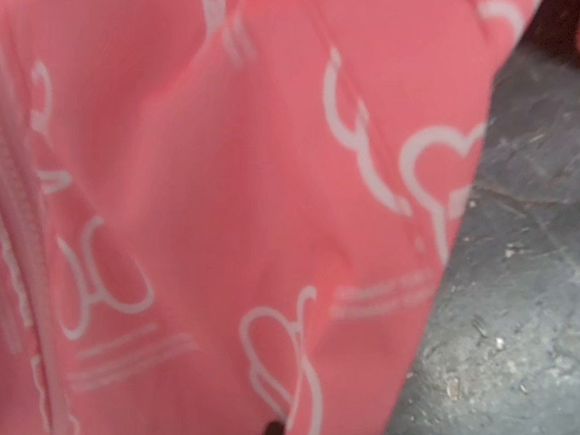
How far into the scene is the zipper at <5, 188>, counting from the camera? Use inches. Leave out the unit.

4.7

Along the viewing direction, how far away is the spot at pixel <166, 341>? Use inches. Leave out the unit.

4.2

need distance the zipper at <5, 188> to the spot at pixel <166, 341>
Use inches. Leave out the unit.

2.8

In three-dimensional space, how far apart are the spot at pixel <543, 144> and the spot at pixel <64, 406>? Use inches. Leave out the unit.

6.4

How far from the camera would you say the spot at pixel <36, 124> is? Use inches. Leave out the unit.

4.5

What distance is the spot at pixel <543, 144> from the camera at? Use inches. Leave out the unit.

4.0

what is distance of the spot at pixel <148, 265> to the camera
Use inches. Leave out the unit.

4.1

